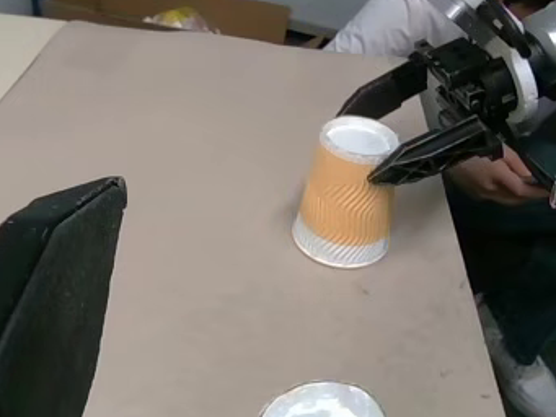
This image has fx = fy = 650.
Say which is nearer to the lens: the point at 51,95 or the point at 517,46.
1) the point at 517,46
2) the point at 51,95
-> 1) the point at 517,46
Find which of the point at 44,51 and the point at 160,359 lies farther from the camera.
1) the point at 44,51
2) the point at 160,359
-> 1) the point at 44,51
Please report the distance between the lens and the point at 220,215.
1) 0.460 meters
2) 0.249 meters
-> 1) 0.460 meters
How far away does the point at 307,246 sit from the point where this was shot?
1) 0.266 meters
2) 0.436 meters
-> 2) 0.436 meters
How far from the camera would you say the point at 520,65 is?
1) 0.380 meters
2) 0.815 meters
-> 1) 0.380 meters
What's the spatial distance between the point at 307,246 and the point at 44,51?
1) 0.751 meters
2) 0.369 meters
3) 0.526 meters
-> 2) 0.369 meters
